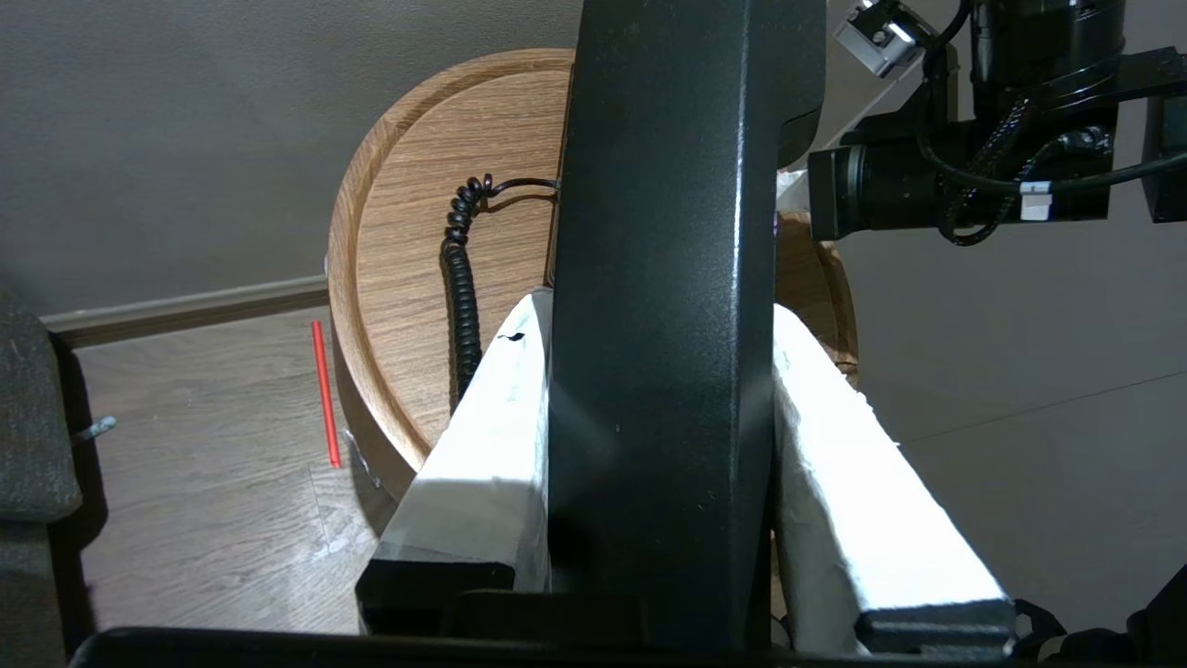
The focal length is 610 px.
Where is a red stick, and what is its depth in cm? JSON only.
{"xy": [336, 462], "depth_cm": 91.5}
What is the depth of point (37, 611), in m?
0.608
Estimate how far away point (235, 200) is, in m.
0.689
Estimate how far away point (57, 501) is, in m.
0.649
